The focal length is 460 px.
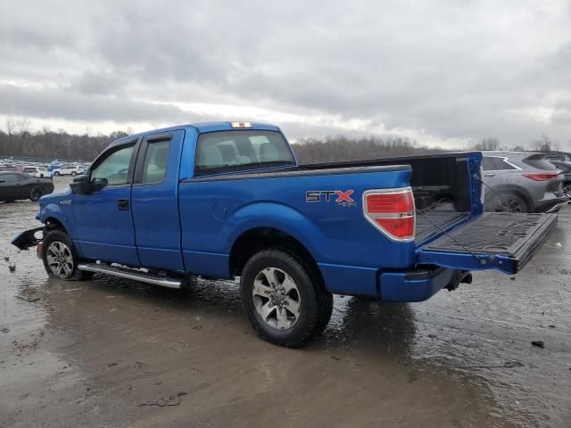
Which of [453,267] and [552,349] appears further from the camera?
[552,349]

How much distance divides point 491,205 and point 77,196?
8466mm

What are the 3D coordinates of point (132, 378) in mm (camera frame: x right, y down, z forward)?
(-1175, 1264, 3516)

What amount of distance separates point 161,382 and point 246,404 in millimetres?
741

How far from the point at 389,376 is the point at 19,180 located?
22.0 metres

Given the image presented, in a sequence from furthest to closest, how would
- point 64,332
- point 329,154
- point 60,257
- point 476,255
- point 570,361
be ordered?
point 329,154 → point 60,257 → point 64,332 → point 570,361 → point 476,255

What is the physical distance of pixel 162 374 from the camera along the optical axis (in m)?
3.58

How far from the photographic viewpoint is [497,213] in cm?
505

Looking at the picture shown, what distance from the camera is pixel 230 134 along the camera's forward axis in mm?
5230

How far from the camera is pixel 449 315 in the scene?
4855mm

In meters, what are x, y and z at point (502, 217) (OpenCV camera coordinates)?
(2.27, 0.03, 4.79)

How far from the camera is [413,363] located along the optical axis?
12.2 ft

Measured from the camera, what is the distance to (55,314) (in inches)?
198

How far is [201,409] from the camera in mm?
3062

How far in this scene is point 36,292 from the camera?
5926 millimetres

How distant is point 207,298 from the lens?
5609mm

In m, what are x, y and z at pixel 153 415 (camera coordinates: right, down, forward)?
(-0.86, 1.32, 3.00)

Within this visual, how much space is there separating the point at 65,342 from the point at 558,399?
159 inches

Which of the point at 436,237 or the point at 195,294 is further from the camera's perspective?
the point at 195,294

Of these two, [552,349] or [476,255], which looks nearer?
[476,255]

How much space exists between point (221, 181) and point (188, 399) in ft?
6.25

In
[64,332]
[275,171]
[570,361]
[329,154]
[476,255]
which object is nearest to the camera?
[476,255]

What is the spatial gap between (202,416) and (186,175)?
7.98 feet
